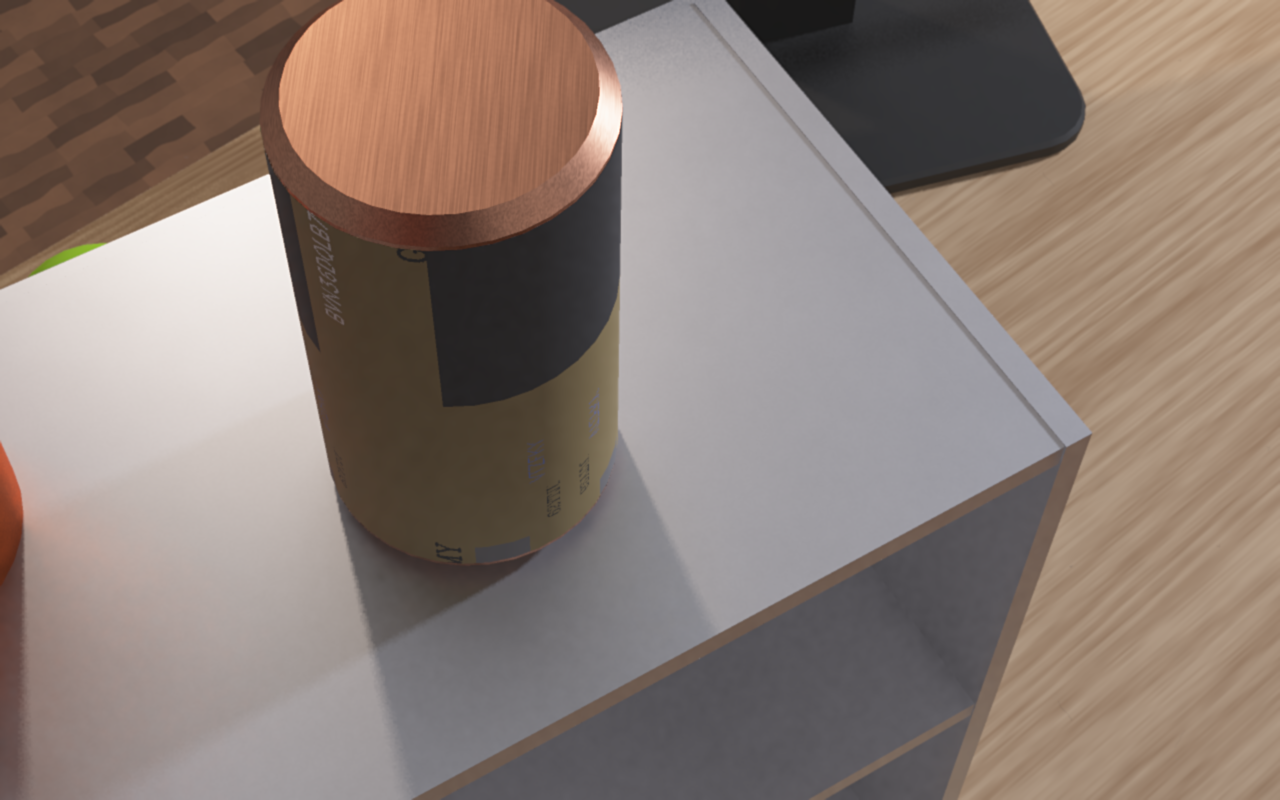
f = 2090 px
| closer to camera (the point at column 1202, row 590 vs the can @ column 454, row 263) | can @ column 454, row 263 |
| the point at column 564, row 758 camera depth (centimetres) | 58.6 |
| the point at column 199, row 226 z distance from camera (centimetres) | 51.3 |
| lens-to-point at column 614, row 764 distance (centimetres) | 58.5 |
